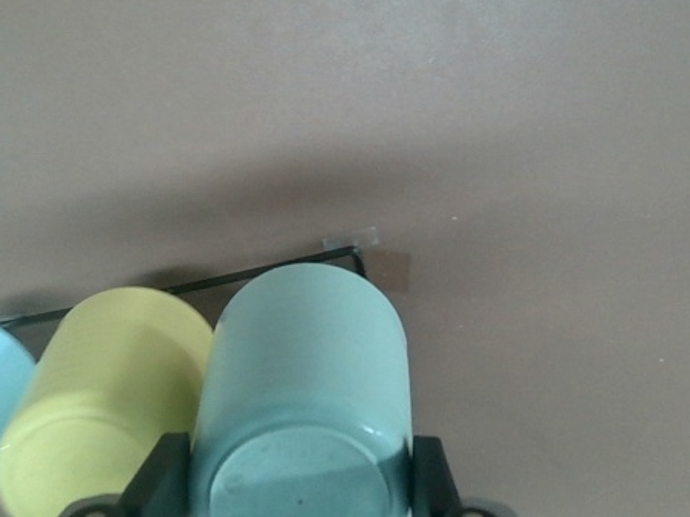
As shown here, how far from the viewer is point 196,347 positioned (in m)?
0.242

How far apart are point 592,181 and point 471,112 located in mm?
76

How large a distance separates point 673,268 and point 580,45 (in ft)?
0.442

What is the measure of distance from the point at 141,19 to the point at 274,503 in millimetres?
250

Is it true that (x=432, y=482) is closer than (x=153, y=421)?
Yes

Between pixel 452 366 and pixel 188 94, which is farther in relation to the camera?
pixel 452 366

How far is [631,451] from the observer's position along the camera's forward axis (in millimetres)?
362

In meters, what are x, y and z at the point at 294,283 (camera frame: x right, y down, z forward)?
(-0.017, 0.008, 0.195)

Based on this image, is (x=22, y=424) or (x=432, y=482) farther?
(x=22, y=424)

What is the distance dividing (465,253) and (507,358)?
69 mm

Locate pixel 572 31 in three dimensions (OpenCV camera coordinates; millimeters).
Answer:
(115, -115, 296)

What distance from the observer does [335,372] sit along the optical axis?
152mm

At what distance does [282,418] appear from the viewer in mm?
138

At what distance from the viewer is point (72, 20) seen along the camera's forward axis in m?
0.295

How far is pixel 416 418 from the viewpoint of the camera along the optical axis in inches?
13.99

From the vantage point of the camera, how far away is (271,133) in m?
0.310

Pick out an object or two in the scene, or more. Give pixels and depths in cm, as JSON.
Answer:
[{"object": "mint cup", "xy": [302, 399], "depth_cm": 14.1}]

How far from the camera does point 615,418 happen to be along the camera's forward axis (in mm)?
355
